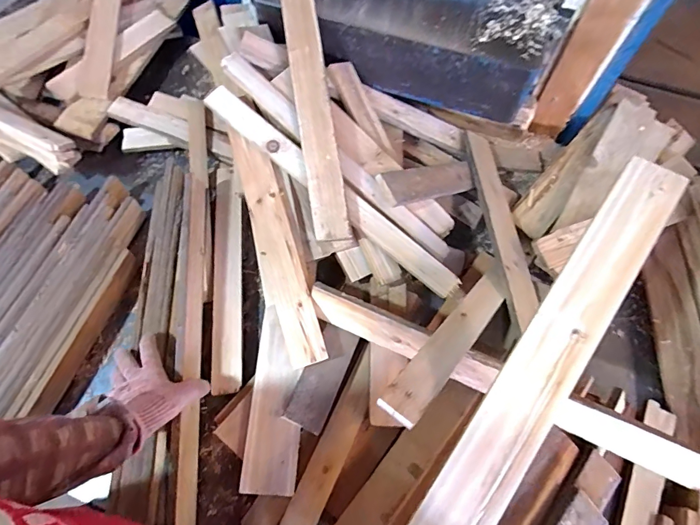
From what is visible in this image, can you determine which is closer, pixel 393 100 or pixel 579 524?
pixel 579 524

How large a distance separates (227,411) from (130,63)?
802 millimetres

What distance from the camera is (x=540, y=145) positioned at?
90.8 cm

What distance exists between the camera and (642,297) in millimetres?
752

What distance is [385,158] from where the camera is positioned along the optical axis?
71.8 cm

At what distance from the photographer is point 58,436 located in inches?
16.11

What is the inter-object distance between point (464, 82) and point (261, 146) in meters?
0.38

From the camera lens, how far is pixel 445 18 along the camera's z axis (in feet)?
2.33

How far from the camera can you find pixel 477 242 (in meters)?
0.81

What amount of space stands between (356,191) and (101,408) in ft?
1.55

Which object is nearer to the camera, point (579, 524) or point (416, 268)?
point (579, 524)

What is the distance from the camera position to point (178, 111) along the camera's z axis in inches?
33.28

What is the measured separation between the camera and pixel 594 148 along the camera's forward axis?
83.2 centimetres

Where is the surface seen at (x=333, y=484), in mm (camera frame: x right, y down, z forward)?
(-25, 328, 589)

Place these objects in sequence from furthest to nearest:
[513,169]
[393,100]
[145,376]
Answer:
1. [513,169]
2. [393,100]
3. [145,376]

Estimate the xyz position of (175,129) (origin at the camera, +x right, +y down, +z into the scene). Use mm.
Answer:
(-371, -283, 848)

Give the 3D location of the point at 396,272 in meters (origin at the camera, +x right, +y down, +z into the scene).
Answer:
(0.078, 0.016, 0.671)

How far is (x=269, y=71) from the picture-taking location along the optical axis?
717 millimetres

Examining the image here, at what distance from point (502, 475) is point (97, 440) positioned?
446 mm

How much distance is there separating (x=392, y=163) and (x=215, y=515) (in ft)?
2.08

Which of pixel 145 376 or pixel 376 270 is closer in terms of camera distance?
pixel 145 376

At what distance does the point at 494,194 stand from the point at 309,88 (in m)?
0.41

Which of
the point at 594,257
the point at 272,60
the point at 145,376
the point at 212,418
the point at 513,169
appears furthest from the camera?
the point at 513,169
